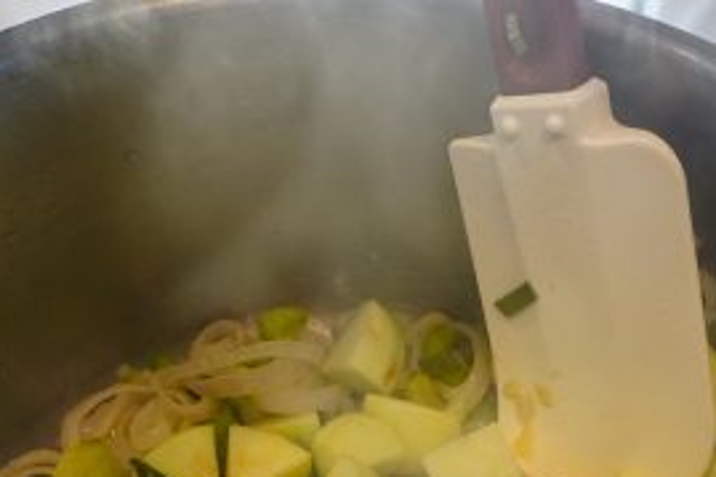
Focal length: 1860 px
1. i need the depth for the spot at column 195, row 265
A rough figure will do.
555 millimetres
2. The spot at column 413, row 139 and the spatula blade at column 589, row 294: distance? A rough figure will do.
76 millimetres
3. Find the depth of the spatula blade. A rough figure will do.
485 millimetres
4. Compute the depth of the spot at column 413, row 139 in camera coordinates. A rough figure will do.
523 millimetres
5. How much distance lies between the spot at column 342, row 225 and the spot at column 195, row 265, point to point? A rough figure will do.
45 millimetres
